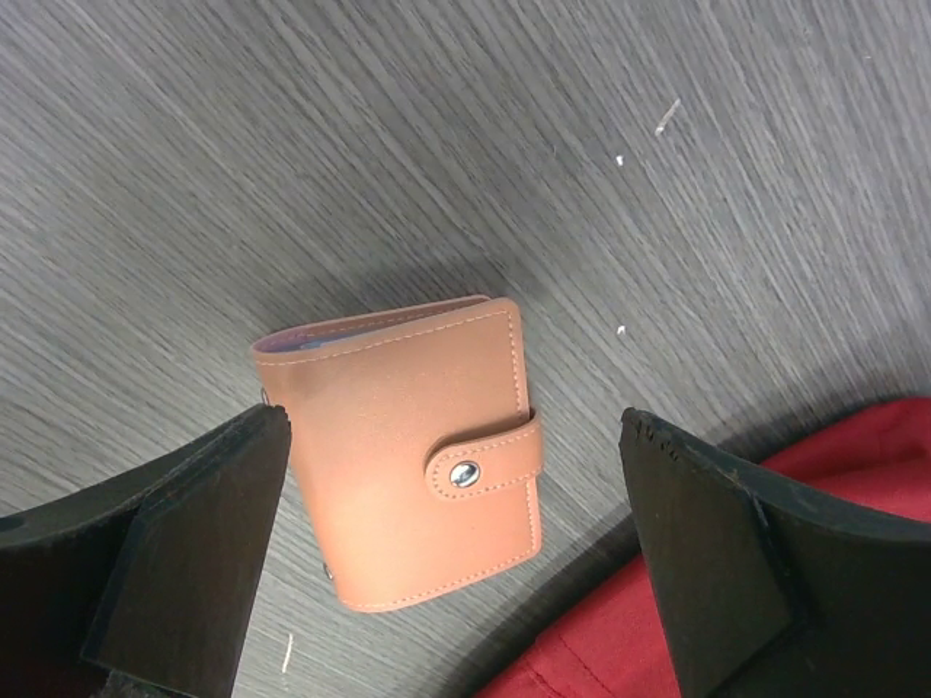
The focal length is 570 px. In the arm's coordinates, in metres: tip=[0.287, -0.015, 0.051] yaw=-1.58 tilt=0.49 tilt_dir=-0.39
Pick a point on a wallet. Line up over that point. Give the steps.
Wallet: at (418, 432)
Going straight down, the gripper lands at: (442, 388)
Gap right in the image: about -0.008 m
Gap up in the image: about -0.014 m
Image right, in the arm's axes = (cos(yaw), sin(yaw)) = (cos(-1.58), sin(-1.58)) = (-0.009, -1.000)
Image up, in the arm's axes = (-sin(yaw), cos(yaw)) = (1.000, -0.009)
Move = gap right * image right + gap up * image up = -0.008 * (-0.009, -1.000) + (-0.014) * (1.000, -0.009) = (-0.014, 0.008) m
Goal = tip + move = (0.287, -0.015) + (-0.014, 0.008) = (0.273, -0.007) m
Distance to move = sqrt((-0.014)^2 + 0.008^2) = 0.016 m
Already lined up (within 0.02 m)? 0.016 < 0.02, so yes
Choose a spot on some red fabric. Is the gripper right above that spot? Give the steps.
Red fabric: at (605, 650)
Going straight down, the gripper lands at: (442, 388)
Gap right in the image: about 0.063 m
Gap up in the image: about -0.120 m
Image right, in the arm's axes = (cos(yaw), sin(yaw)) = (cos(-1.58), sin(-1.58)) = (-0.009, -1.000)
Image up, in the arm's axes = (-sin(yaw), cos(yaw)) = (1.000, -0.009)
Move = gap right * image right + gap up * image up = 0.063 * (-0.009, -1.000) + (-0.120) * (1.000, -0.009) = (-0.121, -0.062) m
Goal = tip + move = (0.287, -0.015) + (-0.121, -0.062) = (0.166, -0.077) m
Distance to move = sqrt((-0.121)^2 + (-0.062)^2) = 0.136 m
Lined up (within 0.02 m)? 0.136 >= 0.02, so no
